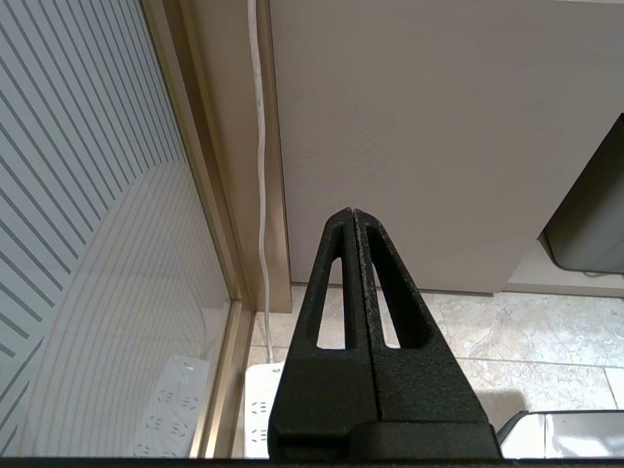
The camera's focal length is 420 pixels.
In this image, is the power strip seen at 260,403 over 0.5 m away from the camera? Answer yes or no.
Yes.
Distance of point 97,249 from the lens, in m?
0.285
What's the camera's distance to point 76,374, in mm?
270
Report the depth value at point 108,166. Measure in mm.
290
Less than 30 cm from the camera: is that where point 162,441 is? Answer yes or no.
No.
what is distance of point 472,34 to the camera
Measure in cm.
41.4
